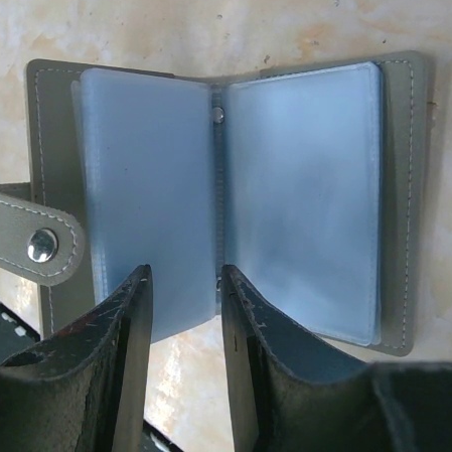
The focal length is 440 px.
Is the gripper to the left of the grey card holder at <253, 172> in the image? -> Yes
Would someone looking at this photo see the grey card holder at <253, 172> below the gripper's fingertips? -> No
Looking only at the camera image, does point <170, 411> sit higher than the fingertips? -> No
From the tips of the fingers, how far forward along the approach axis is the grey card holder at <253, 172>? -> 4.2 centimetres
